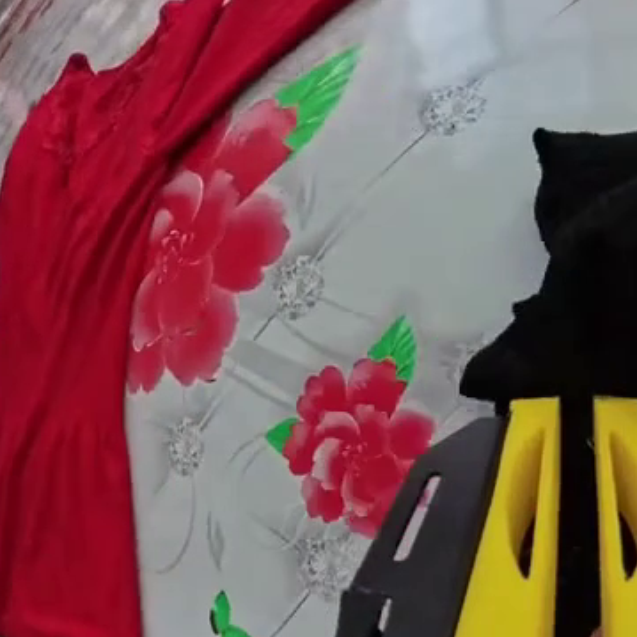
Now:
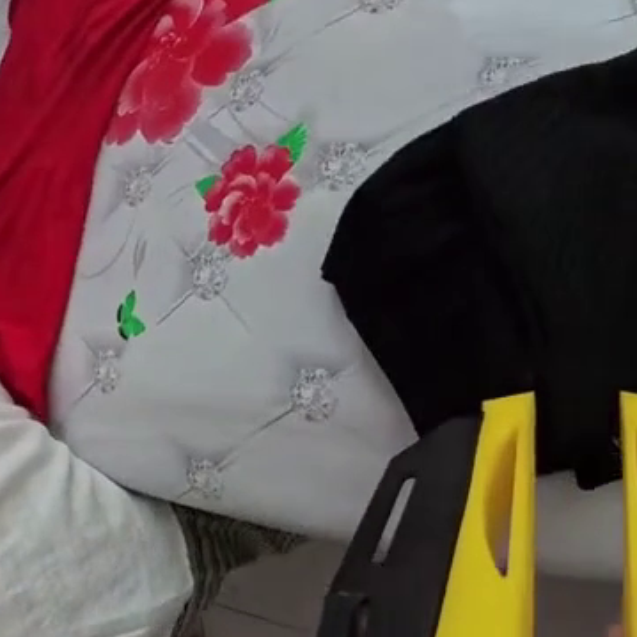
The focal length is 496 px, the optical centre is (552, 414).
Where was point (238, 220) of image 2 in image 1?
[347, 482]
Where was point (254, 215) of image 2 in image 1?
[370, 471]
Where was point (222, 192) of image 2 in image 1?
[309, 443]
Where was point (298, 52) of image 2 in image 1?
[356, 215]
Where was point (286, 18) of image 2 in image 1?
[322, 174]
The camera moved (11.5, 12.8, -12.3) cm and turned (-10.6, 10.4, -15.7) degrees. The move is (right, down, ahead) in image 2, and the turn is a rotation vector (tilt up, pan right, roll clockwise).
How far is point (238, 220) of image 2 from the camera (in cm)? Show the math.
Match in image 1: (347, 482)
Lens distortion: too large to triangulate
Depth ~ 38.8 cm
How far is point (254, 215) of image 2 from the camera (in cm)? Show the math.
Match in image 1: (370, 471)
Lens distortion: too large to triangulate
Depth ~ 38.7 cm
